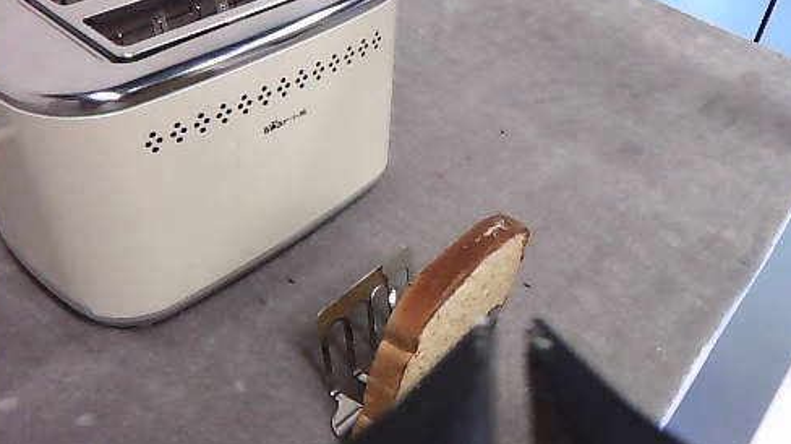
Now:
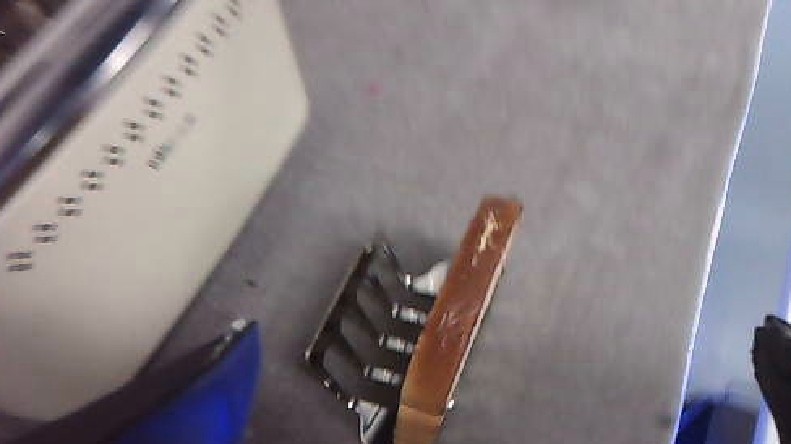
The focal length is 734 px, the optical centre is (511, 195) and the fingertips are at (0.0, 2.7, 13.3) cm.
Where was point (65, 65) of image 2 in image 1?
[233, 35]
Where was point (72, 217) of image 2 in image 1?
[198, 131]
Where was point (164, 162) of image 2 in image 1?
[275, 132]
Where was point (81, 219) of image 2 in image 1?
[204, 137]
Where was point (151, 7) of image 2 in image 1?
[308, 17]
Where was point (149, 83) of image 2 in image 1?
[286, 65]
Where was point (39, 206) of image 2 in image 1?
[183, 109]
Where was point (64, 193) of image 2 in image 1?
[200, 109]
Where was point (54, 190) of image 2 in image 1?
[196, 103]
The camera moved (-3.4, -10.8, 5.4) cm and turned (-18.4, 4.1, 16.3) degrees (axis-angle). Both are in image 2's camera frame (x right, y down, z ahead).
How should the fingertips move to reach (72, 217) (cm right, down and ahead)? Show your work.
Same point in image 1: (198, 131)
Lens distortion: small
Without the rotation = (198, 131) rotated by (18.4, -4.1, -16.3) degrees = (70, -14)
Shift in y = -14 - 217 = -231 px
Pixels from centre = -14 - 195 = -209 px
Depth = (focal length * move down - pixels from centre * move ahead) / shift = (734 * (-10.8) - (-209) * 5.4) / (-231) = (-7927.2 - (-1128.6)) / (-231) = -6798.6 / (-231) = 29.4 cm
Right of the camera ~ -17.4 cm
Down from the camera ~ 0.9 cm
Offset = (right, down, depth) - fingertips = (-17.4, 0.9, 29.4) - (0.0, 2.7, 13.3) = (-17.4, -1.8, 16.1) cm
Would closing now pinch that exact spot? no
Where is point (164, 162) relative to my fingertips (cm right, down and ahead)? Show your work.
Same point in image 1: (275, 132)
Lens distortion: small
Without the rotation = (275, 132) rotated by (18.4, -4.1, -16.3) degrees = (153, -36)
Shift in y = -36 - 162 = -198 px
Pixels from centre = -36 - 195 = -231 px
Depth = (focal length * move down - pixels from centre * move ahead) / shift = (734 * (-10.8) - (-231) * 5.4) / (-198) = (-7927.2 - (-1247.4)) / (-198) = -6679.8 / (-198) = 33.7 cm
Right of the camera = (x - centre x) * depth / focal length = (164 - 511) * 33.7 / 734 = -15.9 cm
Down from the camera = (y - centre y) * depth / focal length = (162 - 195) * 33.7 / 734 = -1.5 cm
Offset = (right, down, depth) - fingertips = (-15.9, -1.5, 33.7) - (0.0, 2.7, 13.3) = (-15.9, -4.2, 20.4) cm
Would closing now pinch that exact spot? no
